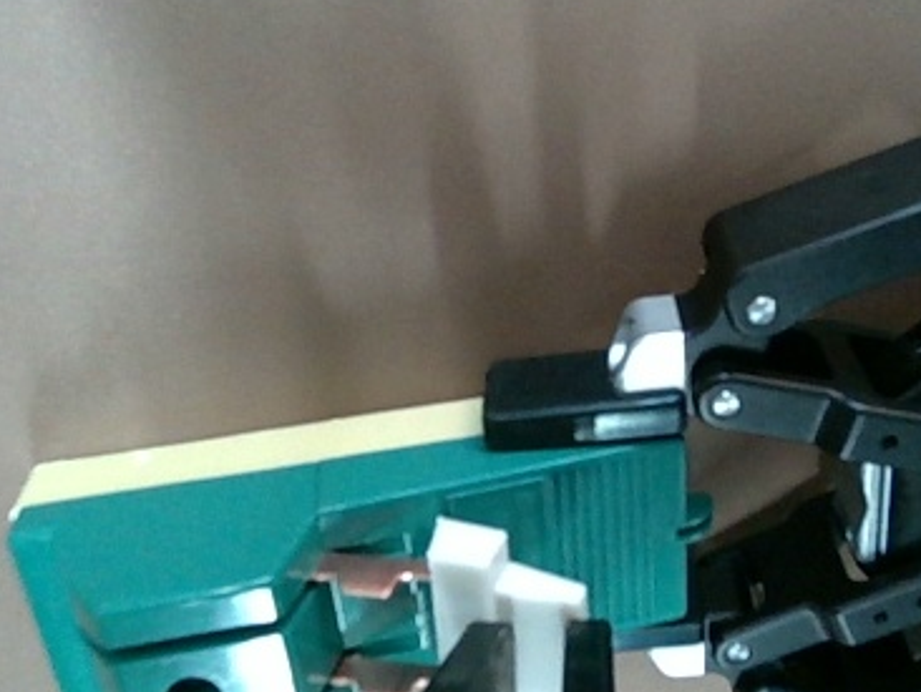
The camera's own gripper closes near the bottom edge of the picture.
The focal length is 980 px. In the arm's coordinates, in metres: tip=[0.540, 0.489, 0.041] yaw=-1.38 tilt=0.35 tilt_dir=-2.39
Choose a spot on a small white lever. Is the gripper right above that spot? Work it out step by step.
Small white lever: at (502, 580)
Where the gripper would land: (525, 688)
Gap right in the image ≈ -0.003 m
Gap up in the image ≈ 0.022 m
Image right, in the arm's axes = (cos(yaw), sin(yaw)) = (cos(-1.38), sin(-1.38)) = (0.190, -0.982)
Image up, in the arm's axes = (-sin(yaw), cos(yaw)) = (0.982, 0.190)
Move = gap right × image right + gap up × image up = -0.003 × (0.190, -0.982) + 0.022 × (0.982, 0.190) = (0.021, 0.007) m
New position = tip + move = (0.540, 0.489) + (0.021, 0.007) = (0.561, 0.496) m
Length of the move = √(0.021² + 0.007²) = 0.022 m
Lined up (within 0.02 m)? 0.022 ≥ 0.02, so no
